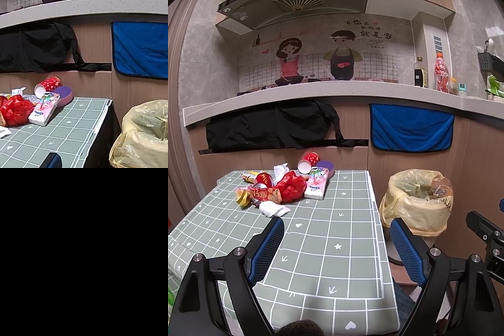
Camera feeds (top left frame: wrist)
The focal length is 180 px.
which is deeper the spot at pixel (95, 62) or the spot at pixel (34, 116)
The spot at pixel (95, 62).
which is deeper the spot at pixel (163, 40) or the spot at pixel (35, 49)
The spot at pixel (35, 49).
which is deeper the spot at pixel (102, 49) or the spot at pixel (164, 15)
The spot at pixel (102, 49).
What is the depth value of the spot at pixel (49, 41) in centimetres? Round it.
60 centimetres.
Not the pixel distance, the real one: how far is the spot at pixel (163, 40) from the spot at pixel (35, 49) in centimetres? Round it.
43 centimetres.
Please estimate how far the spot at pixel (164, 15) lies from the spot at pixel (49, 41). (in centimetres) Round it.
38 centimetres.
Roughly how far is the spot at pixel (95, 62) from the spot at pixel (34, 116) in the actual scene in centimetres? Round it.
26 centimetres.
